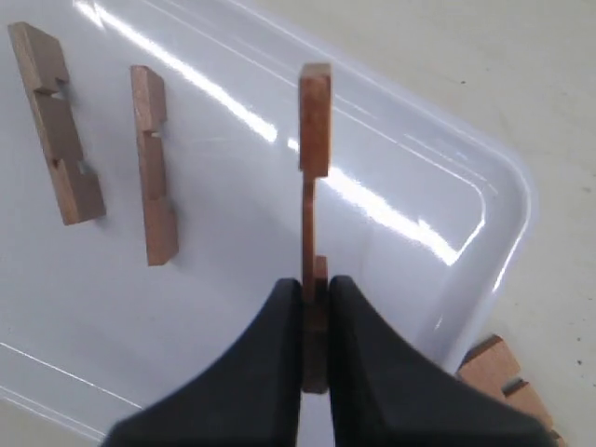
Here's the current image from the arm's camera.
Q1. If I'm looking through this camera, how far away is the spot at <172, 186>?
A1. 19.8 cm.

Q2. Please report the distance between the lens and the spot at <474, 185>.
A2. 20.9 cm.

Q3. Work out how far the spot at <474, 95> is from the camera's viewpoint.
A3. 20.8 cm.

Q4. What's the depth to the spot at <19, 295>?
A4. 19.6 cm.

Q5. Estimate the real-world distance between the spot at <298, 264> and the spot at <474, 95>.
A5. 11.0 cm.

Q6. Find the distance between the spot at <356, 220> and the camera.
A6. 20.6 cm.

